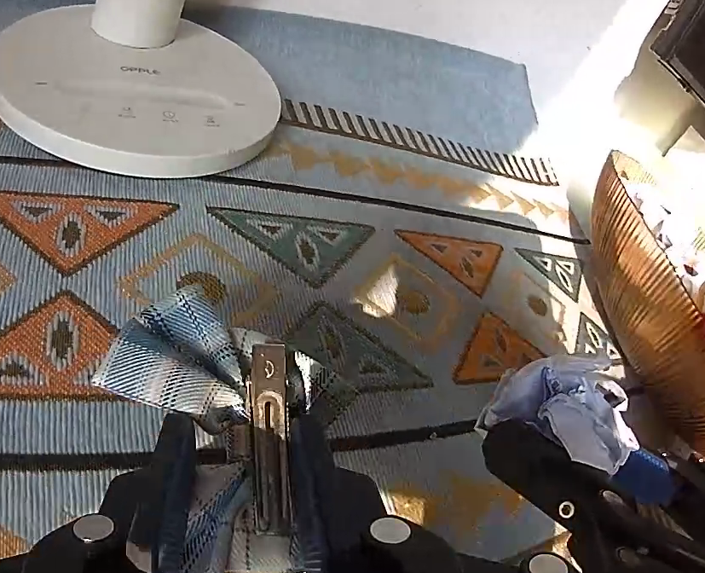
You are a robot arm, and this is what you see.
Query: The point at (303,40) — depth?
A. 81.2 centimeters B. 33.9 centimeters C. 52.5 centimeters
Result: B
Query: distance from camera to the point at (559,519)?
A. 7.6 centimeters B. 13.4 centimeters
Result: B
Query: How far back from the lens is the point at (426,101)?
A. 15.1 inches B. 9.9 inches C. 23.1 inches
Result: A
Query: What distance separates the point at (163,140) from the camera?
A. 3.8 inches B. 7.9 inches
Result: B
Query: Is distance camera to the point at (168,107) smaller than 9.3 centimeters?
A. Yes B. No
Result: B
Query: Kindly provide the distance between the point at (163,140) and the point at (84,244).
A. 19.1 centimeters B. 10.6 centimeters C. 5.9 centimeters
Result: C
